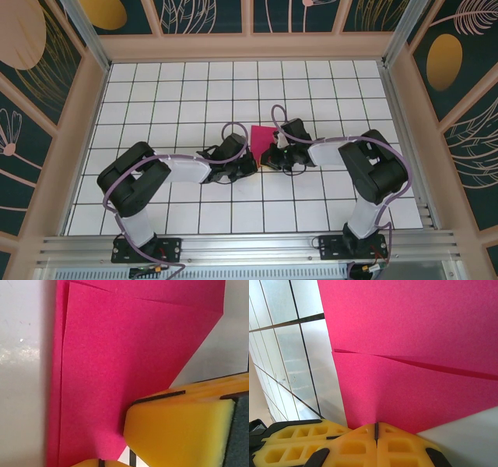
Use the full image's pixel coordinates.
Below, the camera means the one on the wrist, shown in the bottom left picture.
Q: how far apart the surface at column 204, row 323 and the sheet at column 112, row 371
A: Roughly 2.5 inches.
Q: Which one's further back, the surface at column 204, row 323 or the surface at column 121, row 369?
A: The surface at column 204, row 323.
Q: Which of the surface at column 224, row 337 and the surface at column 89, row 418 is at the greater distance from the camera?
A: The surface at column 224, row 337.
